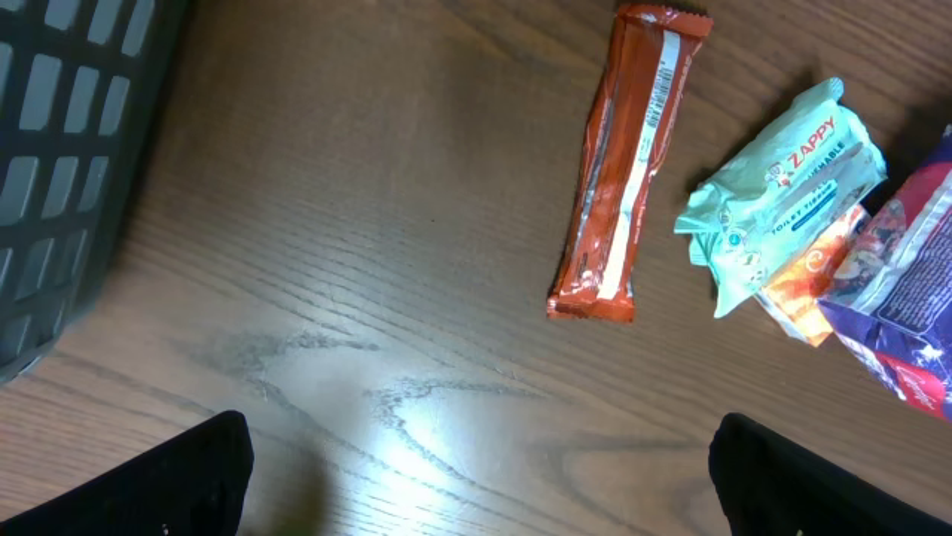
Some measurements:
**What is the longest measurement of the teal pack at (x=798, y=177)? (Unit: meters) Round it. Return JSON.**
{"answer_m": 0.11}

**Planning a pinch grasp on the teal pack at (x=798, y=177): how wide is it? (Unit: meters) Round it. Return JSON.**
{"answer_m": 0.06}

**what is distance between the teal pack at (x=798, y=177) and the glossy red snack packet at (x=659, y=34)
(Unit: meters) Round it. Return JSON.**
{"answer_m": 0.11}

